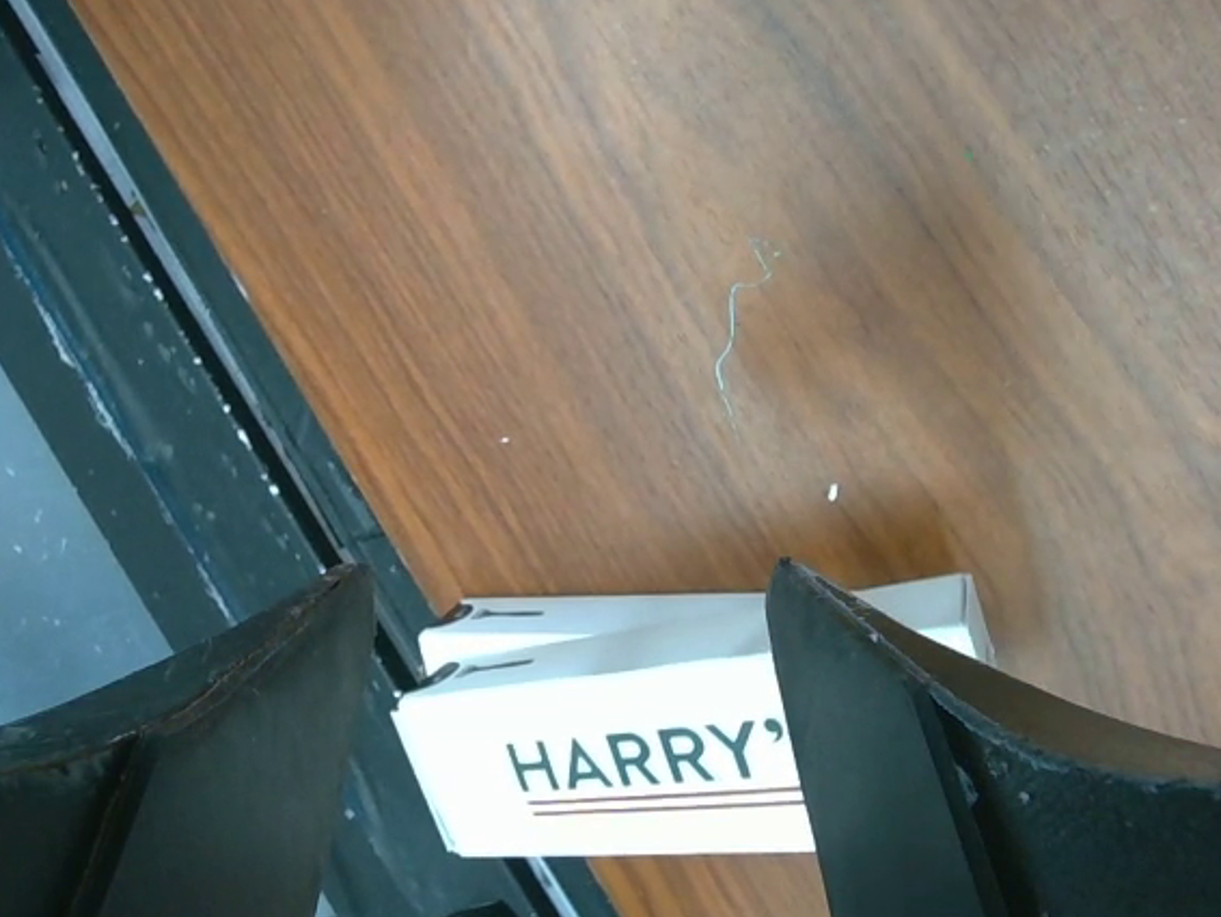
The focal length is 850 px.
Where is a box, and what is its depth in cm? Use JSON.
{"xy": [581, 723], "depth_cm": 23.2}
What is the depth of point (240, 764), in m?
0.090
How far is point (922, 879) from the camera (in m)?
0.083
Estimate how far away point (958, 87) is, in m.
0.210
